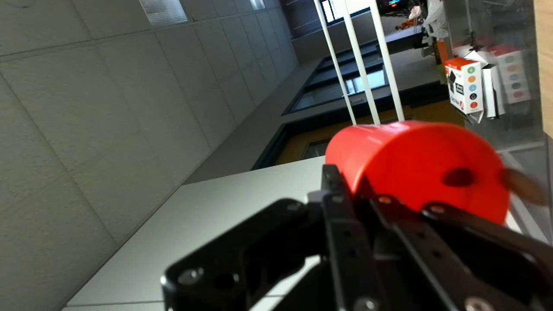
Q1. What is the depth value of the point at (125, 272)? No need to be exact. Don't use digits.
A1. One hundred fifteen centimetres.

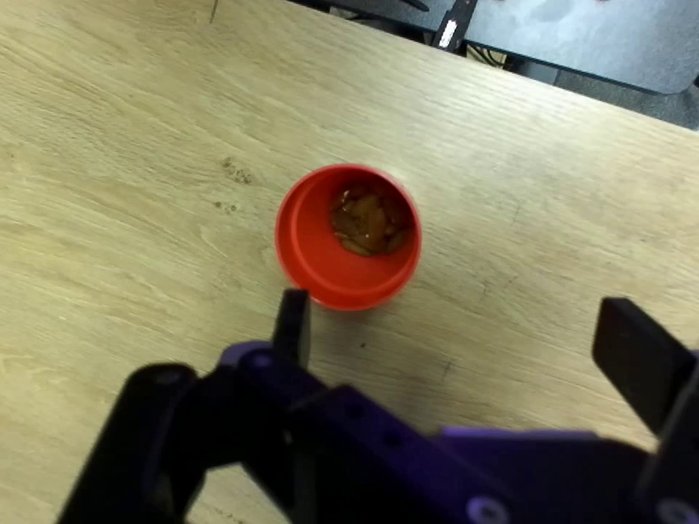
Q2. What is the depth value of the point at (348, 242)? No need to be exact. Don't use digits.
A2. Thirty-five centimetres.

